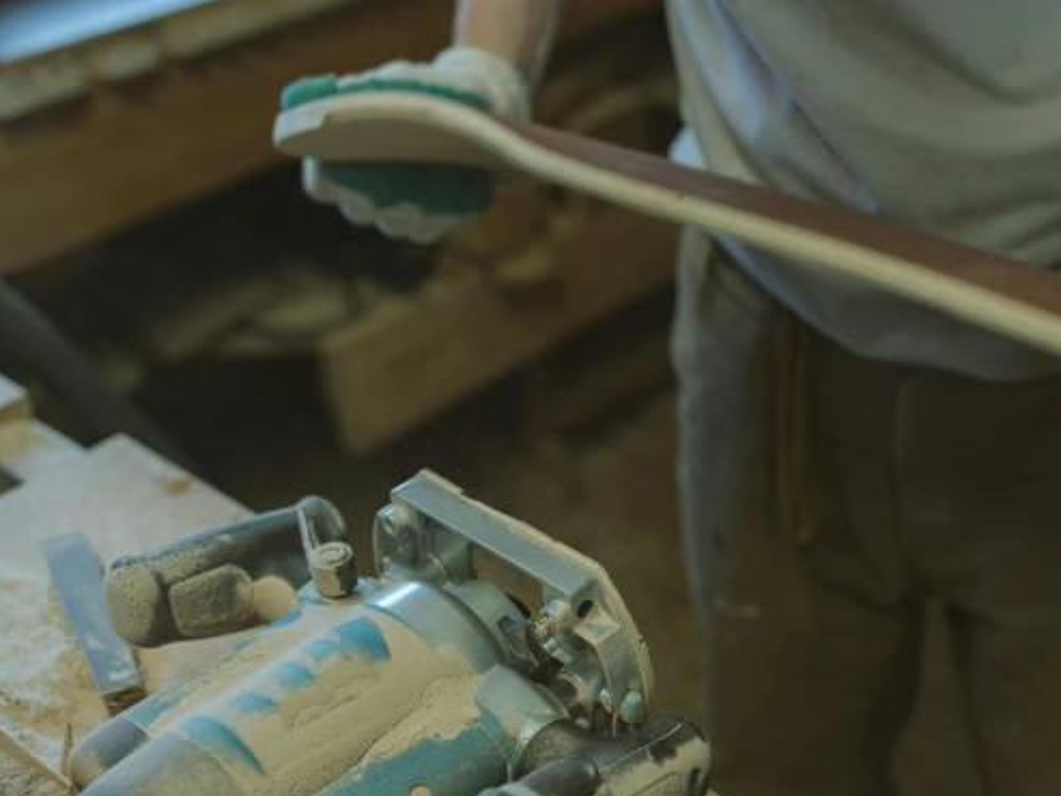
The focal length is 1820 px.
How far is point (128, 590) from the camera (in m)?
0.891
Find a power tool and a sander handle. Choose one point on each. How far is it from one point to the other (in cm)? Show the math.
Power tool: at (377, 736), depth ≈ 82.4 cm
Sander handle: at (214, 575), depth ≈ 90.9 cm
Gap in the image plane ≈ 12.4 cm
Depth gap = 90.9 - 82.4 = 8.5 cm
Straight-line distance = √(gap in the image plane² + depth gap²) = √(12.4² + 8.5²) = 15.0 cm
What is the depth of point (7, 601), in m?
1.044
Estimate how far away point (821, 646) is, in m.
1.333
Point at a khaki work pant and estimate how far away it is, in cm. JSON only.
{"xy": [1029, 646], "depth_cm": 123.3}
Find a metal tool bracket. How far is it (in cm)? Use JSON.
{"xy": [532, 556], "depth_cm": 87.1}
